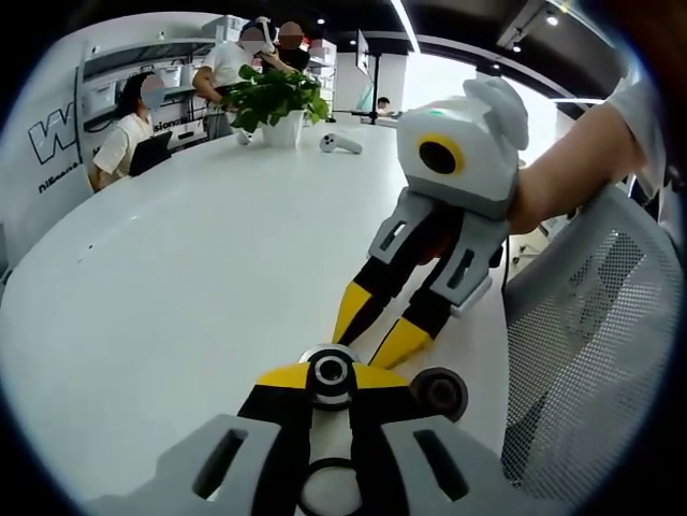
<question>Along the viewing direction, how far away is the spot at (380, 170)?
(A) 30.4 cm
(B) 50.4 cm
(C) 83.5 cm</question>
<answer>B</answer>
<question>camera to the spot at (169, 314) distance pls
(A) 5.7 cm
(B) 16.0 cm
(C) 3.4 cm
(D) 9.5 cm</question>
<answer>B</answer>
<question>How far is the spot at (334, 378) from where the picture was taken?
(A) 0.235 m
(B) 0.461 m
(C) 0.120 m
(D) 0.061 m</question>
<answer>C</answer>
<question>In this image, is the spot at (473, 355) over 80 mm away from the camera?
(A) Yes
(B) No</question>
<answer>A</answer>
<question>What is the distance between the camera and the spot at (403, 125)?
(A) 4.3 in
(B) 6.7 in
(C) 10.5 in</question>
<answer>A</answer>
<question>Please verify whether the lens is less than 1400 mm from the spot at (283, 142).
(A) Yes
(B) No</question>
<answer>A</answer>
